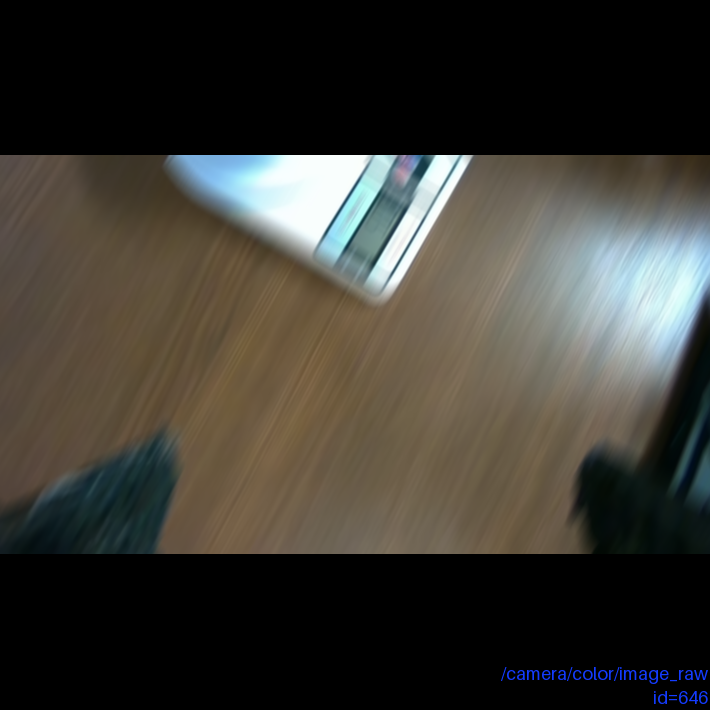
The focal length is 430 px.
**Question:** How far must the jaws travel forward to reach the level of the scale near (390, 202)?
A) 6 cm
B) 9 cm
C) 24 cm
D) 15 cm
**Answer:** C)

